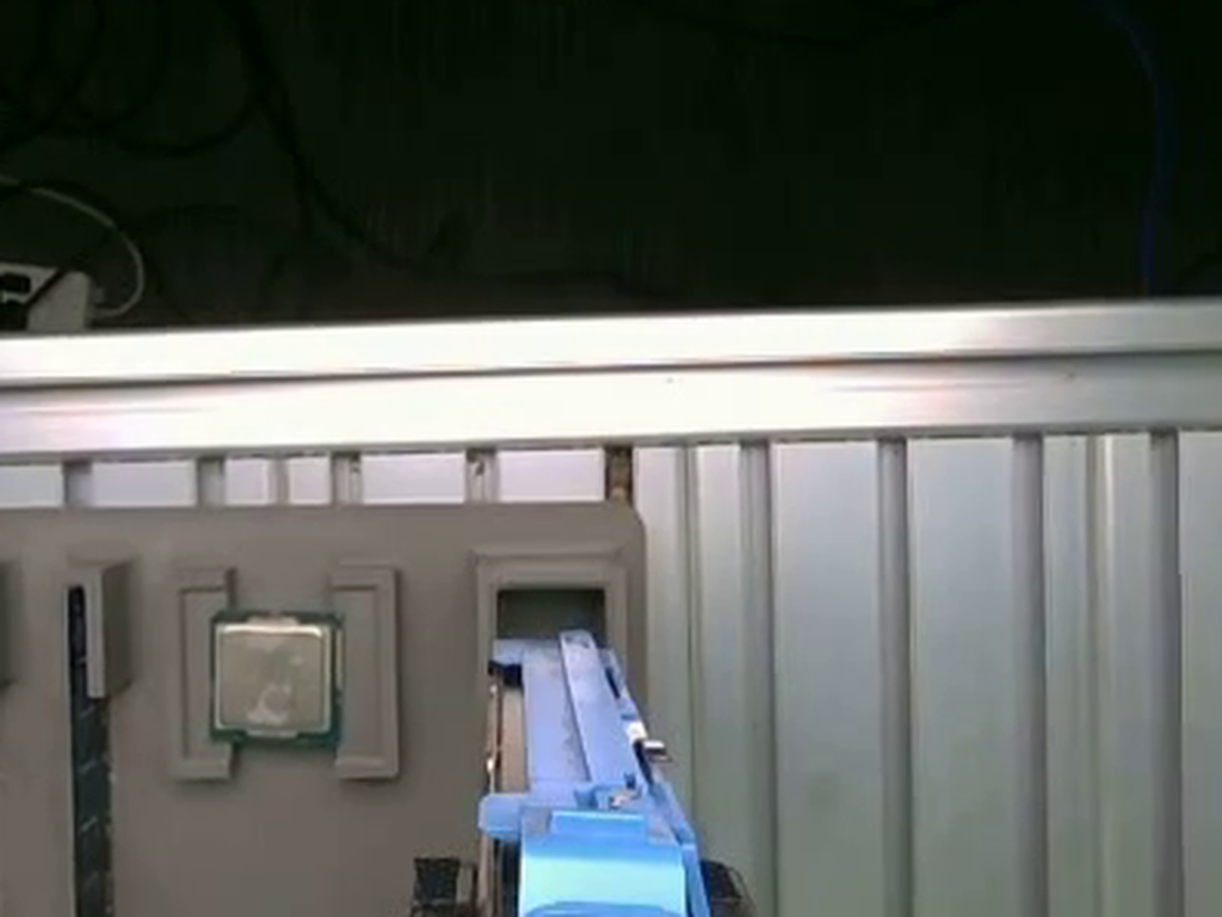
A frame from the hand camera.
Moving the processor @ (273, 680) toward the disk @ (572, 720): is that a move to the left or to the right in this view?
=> Right.
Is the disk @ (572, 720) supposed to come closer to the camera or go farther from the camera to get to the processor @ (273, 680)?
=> Farther.
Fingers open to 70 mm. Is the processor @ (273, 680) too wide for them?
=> No.
